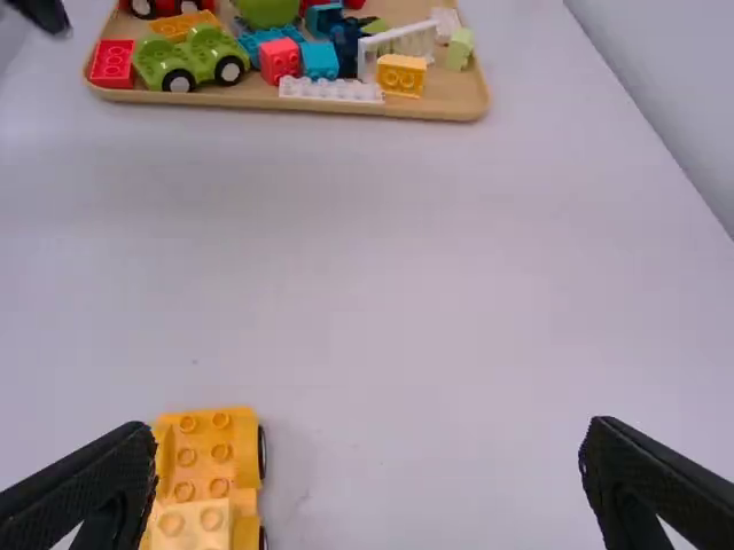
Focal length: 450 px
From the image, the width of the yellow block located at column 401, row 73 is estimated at 1.8 in.
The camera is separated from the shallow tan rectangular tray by 17.9 in.
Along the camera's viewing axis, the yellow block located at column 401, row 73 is 16.9 in out.
